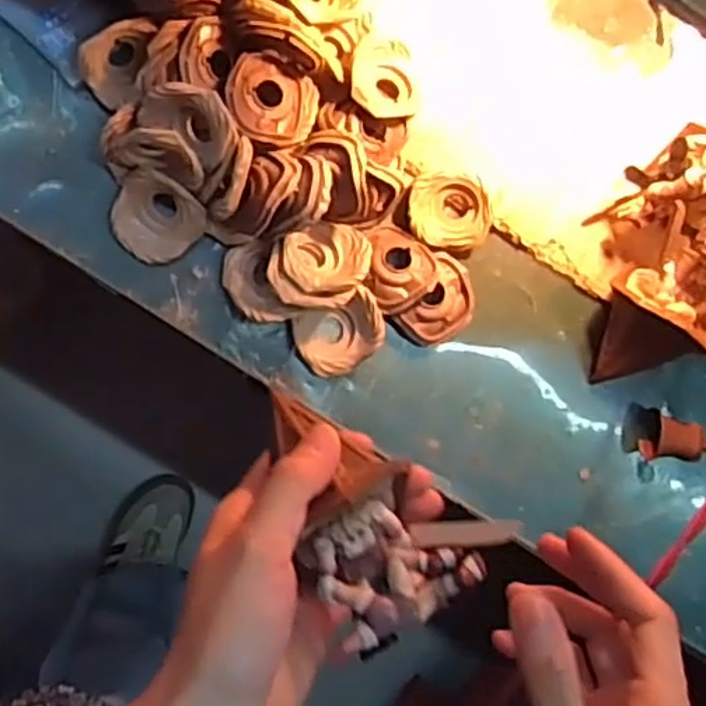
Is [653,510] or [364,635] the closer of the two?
[364,635]

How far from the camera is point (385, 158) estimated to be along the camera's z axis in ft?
1.486

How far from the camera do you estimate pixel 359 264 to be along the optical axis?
0.449 m

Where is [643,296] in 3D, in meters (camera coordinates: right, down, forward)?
(0.166, -0.035, 0.476)

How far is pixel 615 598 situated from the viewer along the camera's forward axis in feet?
1.130

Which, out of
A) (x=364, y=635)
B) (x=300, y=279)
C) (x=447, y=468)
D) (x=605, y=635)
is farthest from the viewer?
(x=447, y=468)

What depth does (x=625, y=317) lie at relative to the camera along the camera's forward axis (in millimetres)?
478

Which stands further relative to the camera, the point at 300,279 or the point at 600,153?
the point at 600,153

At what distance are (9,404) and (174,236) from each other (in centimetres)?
68.0

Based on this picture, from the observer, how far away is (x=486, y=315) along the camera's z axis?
19.76 inches

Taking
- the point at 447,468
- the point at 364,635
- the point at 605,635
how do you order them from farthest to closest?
the point at 447,468 > the point at 605,635 > the point at 364,635

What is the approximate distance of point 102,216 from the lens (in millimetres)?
437

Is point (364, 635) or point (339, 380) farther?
point (339, 380)

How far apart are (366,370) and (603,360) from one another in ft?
0.467

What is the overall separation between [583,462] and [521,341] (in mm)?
80

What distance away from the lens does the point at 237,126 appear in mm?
412

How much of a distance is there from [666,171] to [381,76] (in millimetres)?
170

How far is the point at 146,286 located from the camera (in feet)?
1.471

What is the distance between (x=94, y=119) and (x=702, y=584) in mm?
456

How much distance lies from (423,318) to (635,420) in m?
0.150

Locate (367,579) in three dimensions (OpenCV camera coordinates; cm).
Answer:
(0.5, 8.5, 32.3)

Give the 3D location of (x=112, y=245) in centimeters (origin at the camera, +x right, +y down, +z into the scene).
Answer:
(-13.7, -6.2, 44.2)

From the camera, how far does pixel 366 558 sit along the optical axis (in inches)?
12.77
